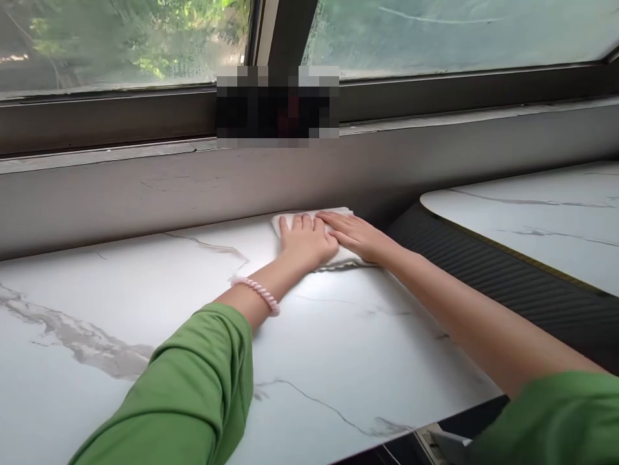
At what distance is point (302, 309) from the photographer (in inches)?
12.12

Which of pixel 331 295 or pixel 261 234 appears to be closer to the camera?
pixel 331 295

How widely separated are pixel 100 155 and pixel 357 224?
44.5 centimetres

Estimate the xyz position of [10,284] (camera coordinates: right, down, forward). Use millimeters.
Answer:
(-435, 109, 149)

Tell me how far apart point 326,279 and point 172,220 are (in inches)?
11.70

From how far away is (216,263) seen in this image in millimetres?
320

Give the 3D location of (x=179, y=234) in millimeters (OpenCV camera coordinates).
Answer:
(-237, 4, 352)

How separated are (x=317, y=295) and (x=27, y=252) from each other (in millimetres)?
495

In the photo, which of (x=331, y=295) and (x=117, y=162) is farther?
(x=331, y=295)

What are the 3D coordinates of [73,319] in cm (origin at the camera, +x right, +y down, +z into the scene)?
(-29.0, 15.7, 16.6)

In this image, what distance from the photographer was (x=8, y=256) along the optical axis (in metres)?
0.17

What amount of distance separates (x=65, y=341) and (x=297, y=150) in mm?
498

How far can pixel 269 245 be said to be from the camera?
392mm

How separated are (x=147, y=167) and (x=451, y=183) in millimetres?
675

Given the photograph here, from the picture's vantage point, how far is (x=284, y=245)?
1.199 ft

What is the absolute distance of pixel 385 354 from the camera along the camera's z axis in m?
0.31

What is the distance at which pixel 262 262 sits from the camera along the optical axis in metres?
0.36

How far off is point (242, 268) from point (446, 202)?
52.5 cm

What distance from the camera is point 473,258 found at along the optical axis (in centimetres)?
62.5

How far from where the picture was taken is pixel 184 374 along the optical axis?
0.12 meters
